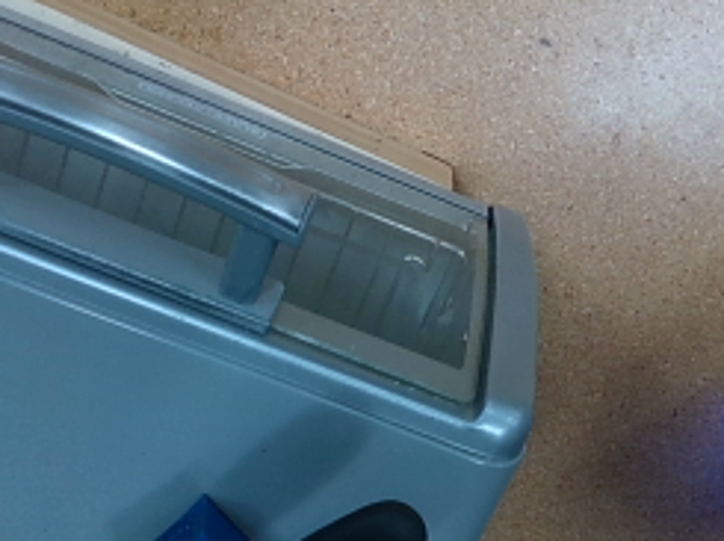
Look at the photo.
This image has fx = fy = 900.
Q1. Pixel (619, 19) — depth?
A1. 19.4 inches

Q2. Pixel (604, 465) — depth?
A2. 22.5 inches

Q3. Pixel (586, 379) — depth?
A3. 21.9 inches

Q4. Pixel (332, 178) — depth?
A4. 17.0 inches

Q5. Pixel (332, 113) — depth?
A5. 20.4 inches

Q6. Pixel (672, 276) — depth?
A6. 20.9 inches

